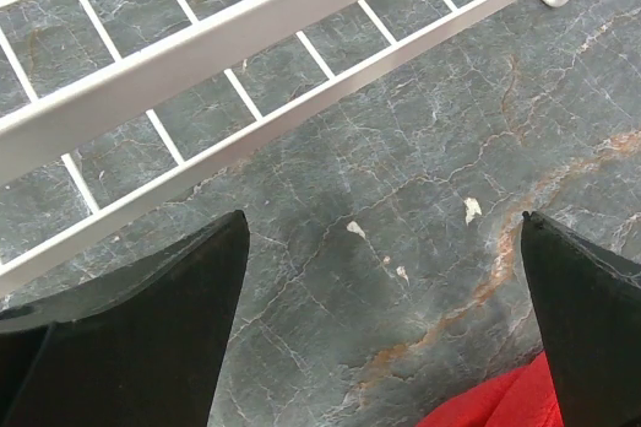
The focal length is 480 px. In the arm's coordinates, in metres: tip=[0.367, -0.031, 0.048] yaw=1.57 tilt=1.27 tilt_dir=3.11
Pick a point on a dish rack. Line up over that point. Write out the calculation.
Dish rack: pixel (43, 131)
Where the gripper would land: (372, 253)
Gap right in the image ≈ -0.066 m
Gap up in the image ≈ -0.002 m
Image right, in the arm's axes = (cos(yaw), sin(yaw)) = (cos(1.57), sin(1.57)) = (0.001, 1.000)
Image up, in the arm's axes = (-sin(yaw), cos(yaw)) = (-1.000, 0.001)
Move = gap right × image right + gap up × image up = -0.066 × (0.001, 1.000) + (-0.002) × (-1.000, 0.001) = (0.002, -0.066) m
Goal = tip + move = (0.367, -0.031) + (0.002, -0.066) = (0.369, -0.097) m
Length of the move = √(0.002² + (-0.066)²) = 0.066 m
Lined up before moving (within 0.02 m)? 0.066 ≥ 0.02, so no
